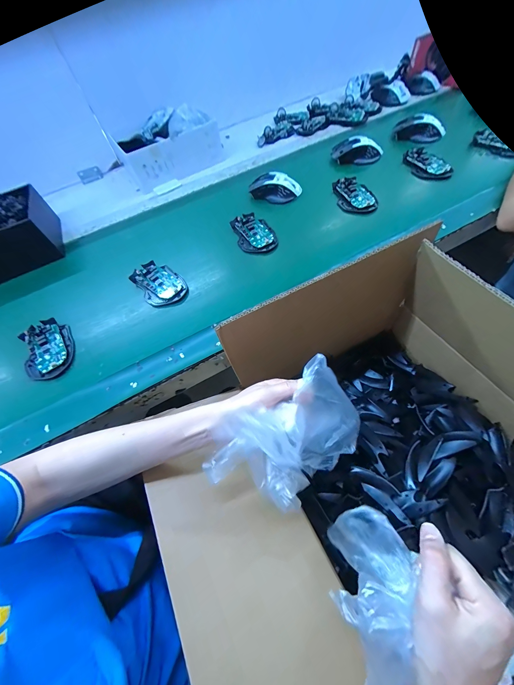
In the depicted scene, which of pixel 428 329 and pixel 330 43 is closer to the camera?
pixel 428 329

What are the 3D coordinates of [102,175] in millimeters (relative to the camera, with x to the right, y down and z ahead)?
(-469, -505, 751)

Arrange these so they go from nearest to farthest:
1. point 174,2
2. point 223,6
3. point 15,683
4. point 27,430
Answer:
point 15,683, point 27,430, point 174,2, point 223,6

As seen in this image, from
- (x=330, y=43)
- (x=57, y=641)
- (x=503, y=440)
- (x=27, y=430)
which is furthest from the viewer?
(x=330, y=43)

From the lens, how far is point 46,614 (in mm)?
189

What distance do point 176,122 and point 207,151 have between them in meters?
0.11

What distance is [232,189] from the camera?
1.973 ft

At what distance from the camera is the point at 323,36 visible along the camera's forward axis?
1024 millimetres

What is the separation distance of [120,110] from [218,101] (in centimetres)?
40.2

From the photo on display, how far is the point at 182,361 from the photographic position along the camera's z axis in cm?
35.9

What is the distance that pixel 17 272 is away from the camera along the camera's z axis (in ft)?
1.76

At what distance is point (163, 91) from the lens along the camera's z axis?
0.56 m

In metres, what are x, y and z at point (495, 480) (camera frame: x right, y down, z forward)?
(0.363, 0.210, 0.377)

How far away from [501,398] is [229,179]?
0.70m

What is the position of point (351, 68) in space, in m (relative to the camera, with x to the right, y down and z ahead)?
(0.462, -1.342, 1.214)

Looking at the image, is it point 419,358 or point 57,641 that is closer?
point 57,641

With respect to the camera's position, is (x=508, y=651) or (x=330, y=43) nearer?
(x=508, y=651)

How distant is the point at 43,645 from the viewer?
0.17 m

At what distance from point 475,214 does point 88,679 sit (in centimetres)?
75.5

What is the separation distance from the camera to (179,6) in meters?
0.49

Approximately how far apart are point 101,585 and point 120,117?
866 millimetres

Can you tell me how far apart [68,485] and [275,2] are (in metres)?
1.37

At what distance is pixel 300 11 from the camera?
89.1 centimetres
